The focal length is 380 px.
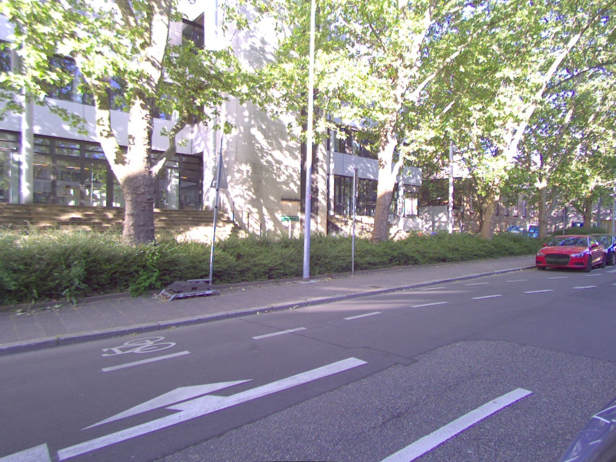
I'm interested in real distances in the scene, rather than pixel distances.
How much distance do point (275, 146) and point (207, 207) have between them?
480 centimetres

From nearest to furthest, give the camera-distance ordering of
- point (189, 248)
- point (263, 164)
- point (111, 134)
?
point (111, 134)
point (189, 248)
point (263, 164)

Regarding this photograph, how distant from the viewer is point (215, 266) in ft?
29.5

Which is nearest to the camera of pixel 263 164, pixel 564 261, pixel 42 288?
pixel 42 288

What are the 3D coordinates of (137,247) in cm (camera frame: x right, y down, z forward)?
(-365, 34, 809)

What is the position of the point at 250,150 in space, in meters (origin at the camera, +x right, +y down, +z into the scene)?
(-2.91, -3.89, 19.02)

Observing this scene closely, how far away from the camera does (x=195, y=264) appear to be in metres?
8.82

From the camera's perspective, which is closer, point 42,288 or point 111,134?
point 42,288

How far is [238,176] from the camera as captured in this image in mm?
18946

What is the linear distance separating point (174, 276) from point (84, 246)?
75.2 inches

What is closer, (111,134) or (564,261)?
(111,134)

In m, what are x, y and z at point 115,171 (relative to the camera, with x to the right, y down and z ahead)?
(-4.34, -1.29, 8.47)

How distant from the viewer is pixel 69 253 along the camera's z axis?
23.0 feet

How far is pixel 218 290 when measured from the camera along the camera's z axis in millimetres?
8285

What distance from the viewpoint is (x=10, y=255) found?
22.3ft

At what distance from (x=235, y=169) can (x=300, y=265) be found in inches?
380

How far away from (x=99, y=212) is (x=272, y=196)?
8159 millimetres

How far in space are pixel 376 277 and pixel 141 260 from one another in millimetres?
6591

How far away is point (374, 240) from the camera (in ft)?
46.6

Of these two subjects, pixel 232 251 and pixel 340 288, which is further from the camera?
pixel 232 251

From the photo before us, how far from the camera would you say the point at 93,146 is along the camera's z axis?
74.9 feet

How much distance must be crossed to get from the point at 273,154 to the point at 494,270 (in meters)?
11.5

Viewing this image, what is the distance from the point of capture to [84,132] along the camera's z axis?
10.7 meters
